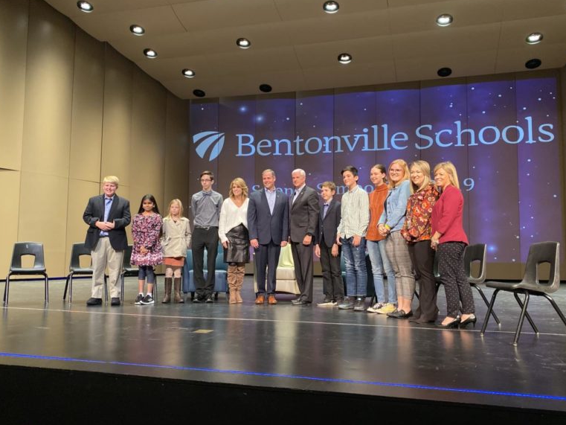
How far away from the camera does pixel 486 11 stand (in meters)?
7.38

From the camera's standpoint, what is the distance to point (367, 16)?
766 centimetres

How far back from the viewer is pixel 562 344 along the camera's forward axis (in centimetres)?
252

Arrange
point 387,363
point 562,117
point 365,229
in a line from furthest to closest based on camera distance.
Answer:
point 562,117
point 365,229
point 387,363

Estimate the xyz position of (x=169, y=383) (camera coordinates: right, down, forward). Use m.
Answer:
(-0.42, 0.63, 1.62)

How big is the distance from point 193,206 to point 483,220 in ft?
22.0

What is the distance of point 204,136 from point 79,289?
5.89m

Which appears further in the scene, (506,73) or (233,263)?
(506,73)

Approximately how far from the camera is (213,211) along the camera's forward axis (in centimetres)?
501

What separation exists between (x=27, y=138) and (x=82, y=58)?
2009mm

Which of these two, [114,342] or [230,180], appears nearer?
[114,342]

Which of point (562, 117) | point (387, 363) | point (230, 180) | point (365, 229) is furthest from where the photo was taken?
point (230, 180)

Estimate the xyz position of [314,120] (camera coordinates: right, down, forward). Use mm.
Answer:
(765, -2195, 10595)

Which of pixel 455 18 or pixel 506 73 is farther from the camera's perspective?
pixel 506 73

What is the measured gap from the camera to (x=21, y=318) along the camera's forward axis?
333 centimetres

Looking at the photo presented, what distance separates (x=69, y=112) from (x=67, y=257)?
8.52 feet

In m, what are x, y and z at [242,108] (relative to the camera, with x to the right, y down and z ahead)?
(-0.99, -2.58, 11.08)

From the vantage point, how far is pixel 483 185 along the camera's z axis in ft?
30.7

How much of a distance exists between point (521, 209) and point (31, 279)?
9.34 metres

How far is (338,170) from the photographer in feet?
33.6

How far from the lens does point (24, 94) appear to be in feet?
23.9

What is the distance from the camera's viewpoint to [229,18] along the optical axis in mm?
7857

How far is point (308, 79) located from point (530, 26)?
14.6 feet
